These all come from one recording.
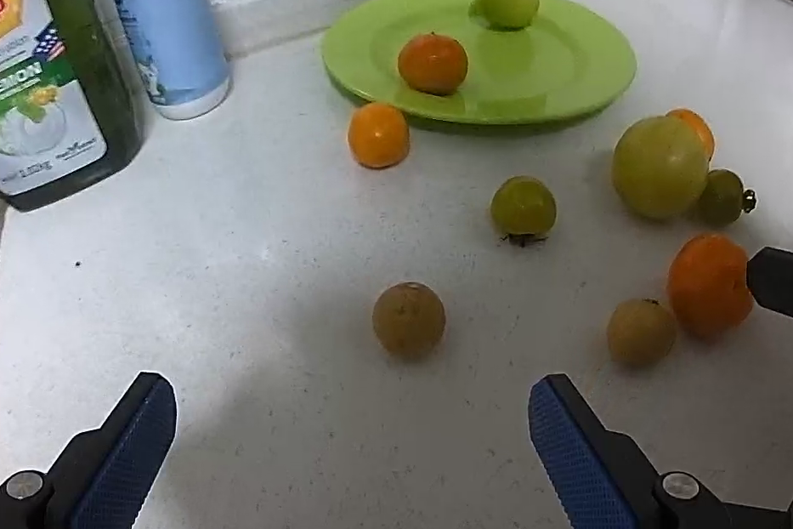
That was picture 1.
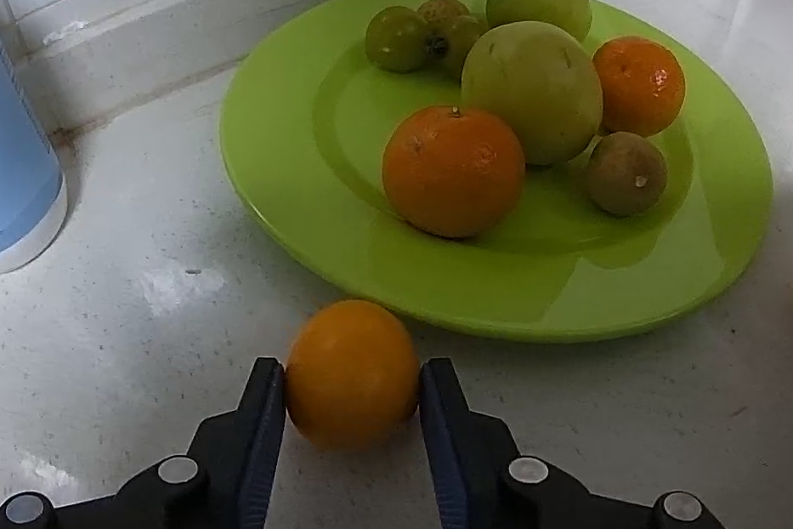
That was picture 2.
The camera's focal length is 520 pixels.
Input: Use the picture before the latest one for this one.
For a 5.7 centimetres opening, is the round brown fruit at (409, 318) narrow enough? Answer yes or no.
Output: Yes
